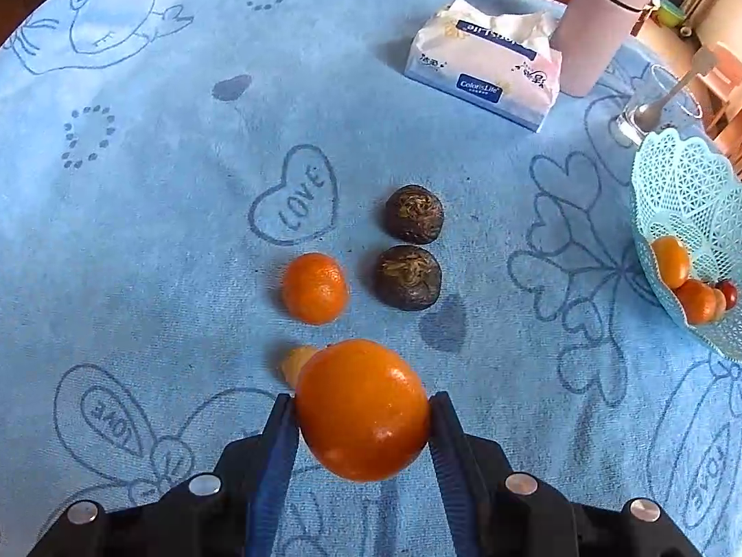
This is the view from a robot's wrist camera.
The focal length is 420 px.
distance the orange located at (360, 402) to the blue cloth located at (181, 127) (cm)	27.3
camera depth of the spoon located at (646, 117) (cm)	33.3
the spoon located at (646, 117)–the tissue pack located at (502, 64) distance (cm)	18.3
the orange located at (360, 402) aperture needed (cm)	3.6
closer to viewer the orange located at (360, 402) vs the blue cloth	orange
